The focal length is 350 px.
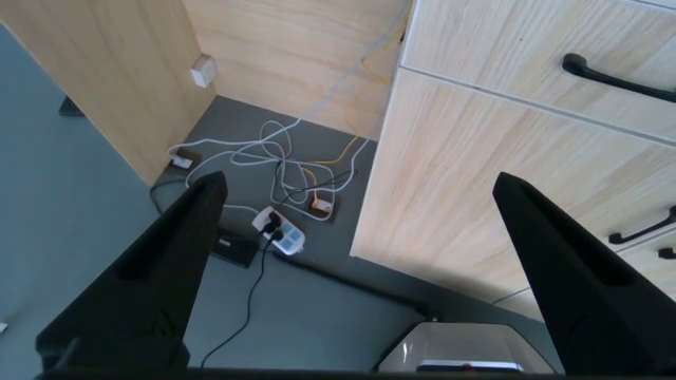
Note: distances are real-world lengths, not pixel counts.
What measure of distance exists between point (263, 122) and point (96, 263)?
0.65 m

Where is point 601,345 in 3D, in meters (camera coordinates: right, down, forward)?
(0.059, 0.034, 0.079)

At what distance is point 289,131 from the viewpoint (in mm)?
1196

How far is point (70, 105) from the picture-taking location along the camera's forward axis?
1.22m

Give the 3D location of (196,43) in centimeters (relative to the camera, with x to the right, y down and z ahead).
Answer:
(-43.4, -45.5, 107.1)

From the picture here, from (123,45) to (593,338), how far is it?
103.2 cm

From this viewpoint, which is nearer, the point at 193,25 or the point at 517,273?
the point at 517,273

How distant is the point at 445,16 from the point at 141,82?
2.820ft

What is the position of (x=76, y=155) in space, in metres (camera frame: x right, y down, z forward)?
(-0.850, -0.120, 1.133)

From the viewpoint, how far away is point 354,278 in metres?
1.01

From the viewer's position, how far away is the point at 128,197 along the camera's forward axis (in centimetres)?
107.7

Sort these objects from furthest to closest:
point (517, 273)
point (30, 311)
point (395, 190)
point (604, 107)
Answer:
point (30, 311), point (517, 273), point (395, 190), point (604, 107)

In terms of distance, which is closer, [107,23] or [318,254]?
[107,23]

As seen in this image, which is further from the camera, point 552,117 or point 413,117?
point 413,117

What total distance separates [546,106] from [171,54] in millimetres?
966

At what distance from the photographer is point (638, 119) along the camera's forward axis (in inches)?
15.09

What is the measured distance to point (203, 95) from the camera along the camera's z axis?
117.4 centimetres

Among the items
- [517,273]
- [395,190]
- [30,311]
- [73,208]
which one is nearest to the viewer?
[395,190]

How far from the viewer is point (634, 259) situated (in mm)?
595

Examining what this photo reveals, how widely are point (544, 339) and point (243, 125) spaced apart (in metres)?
1.12

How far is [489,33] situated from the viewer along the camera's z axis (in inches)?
14.01

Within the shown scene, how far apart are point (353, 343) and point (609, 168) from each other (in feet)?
2.37

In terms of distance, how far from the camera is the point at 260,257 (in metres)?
1.01
